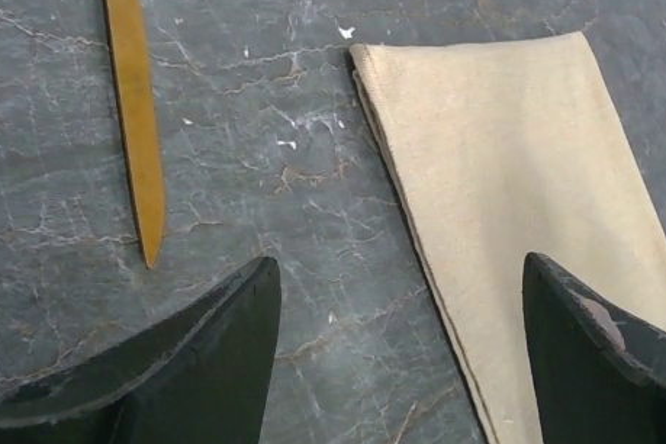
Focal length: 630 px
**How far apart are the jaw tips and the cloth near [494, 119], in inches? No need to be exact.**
~10 inches

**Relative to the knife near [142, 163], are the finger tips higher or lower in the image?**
lower

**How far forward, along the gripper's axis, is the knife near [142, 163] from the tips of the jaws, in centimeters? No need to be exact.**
~7 centimeters

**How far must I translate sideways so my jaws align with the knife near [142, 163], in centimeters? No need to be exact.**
9 centimeters left

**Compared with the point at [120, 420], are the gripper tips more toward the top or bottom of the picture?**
top

